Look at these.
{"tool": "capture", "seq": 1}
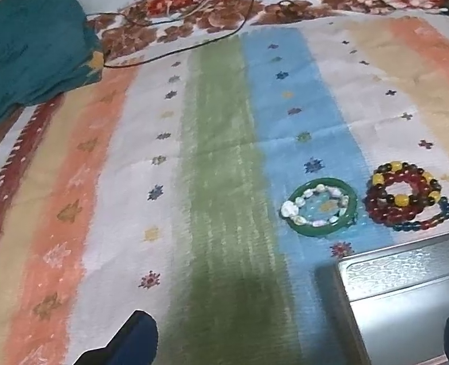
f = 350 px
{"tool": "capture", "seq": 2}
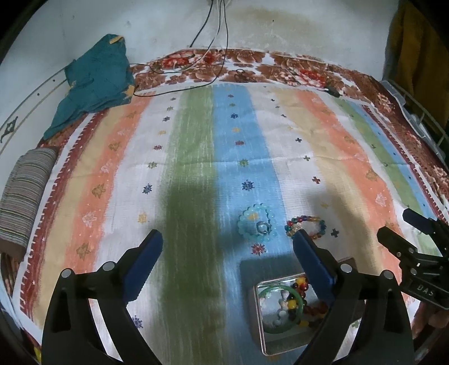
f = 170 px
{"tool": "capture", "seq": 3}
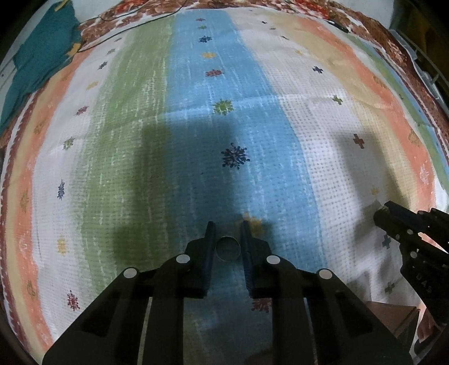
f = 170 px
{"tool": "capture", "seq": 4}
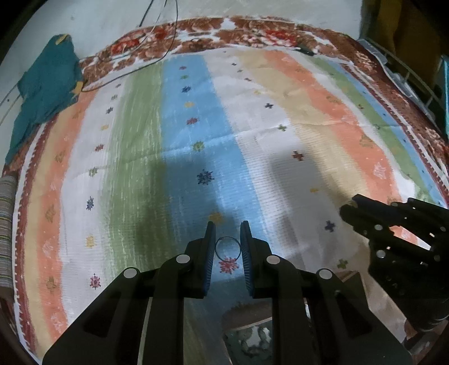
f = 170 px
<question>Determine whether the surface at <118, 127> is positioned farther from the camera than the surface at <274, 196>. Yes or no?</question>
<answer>yes</answer>
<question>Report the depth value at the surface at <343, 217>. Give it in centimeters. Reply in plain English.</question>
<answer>Looking through the camera, the surface at <343, 217> is about 13.5 cm away.</answer>
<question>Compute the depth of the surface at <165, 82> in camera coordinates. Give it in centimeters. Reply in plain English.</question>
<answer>The distance between the camera and the surface at <165, 82> comes out to 34.5 cm.</answer>
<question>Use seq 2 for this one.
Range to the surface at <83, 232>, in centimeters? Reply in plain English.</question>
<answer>The depth of the surface at <83, 232> is 23.8 cm.</answer>
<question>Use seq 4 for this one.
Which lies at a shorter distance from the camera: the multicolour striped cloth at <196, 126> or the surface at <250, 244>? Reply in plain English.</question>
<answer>Looking at the multicolour striped cloth at <196, 126> and the surface at <250, 244>, the camera sits closer to the surface at <250, 244>.</answer>
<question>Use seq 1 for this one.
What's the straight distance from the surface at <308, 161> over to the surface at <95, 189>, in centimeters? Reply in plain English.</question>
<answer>The 3D distance between the surface at <308, 161> and the surface at <95, 189> comes to 27.6 cm.</answer>
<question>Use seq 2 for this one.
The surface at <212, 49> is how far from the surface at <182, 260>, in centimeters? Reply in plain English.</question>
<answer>The actual distance between the surface at <182, 260> and the surface at <212, 49> is close to 93.8 cm.</answer>
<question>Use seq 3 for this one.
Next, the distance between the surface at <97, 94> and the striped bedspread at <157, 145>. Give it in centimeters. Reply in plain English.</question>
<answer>The surface at <97, 94> and the striped bedspread at <157, 145> are 15.3 cm apart.</answer>
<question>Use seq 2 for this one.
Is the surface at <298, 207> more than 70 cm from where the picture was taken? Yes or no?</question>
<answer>no</answer>
